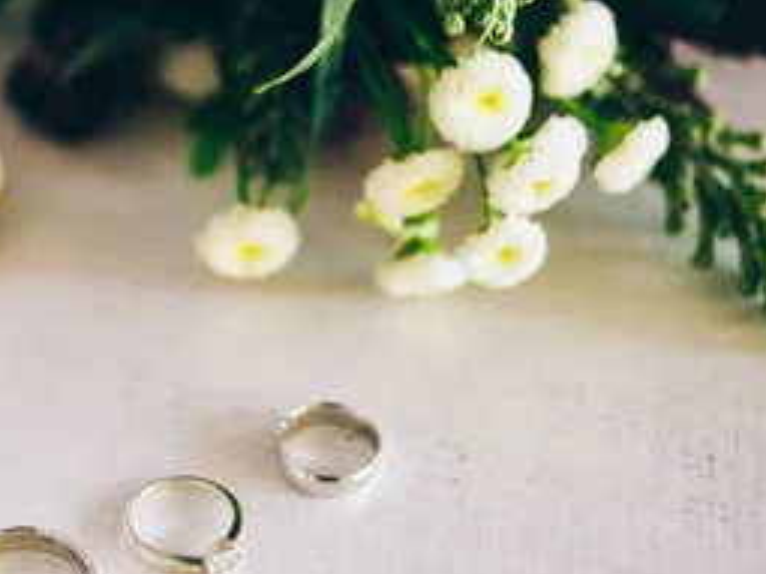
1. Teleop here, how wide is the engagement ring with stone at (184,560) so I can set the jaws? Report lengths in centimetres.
Looks like 1.9 centimetres.
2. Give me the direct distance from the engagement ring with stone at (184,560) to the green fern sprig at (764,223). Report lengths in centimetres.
Looks like 11.2 centimetres.
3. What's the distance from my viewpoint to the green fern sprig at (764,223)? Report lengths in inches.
Close to 15.6 inches.
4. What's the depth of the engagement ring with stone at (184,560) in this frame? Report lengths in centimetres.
I'd say 36.1 centimetres.
